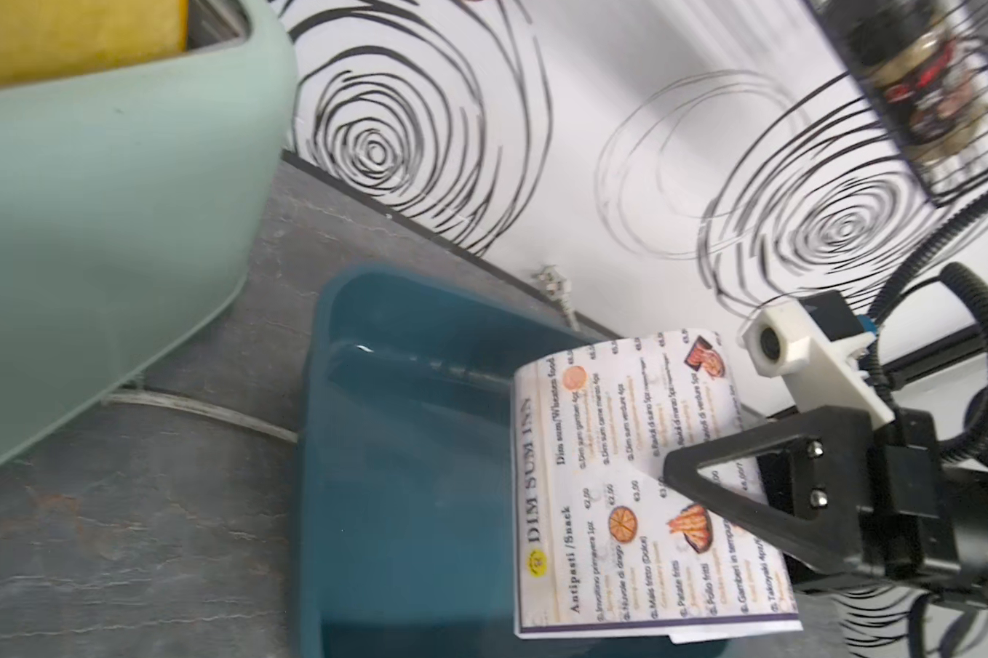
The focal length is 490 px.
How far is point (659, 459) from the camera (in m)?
0.246
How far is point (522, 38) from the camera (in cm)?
38.6
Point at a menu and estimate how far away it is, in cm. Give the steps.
Pixel: (630, 563)
Endpoints: (625, 339), (658, 634)
Size in pixels = √((658 - 625)² + (634 - 339)²) = 297 px
True size ≈ 14.0 cm
Distance from the camera = focal length · true size / size in pixels = 490 · 14.0 / 297 = 23.1 cm
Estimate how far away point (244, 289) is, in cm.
33.1
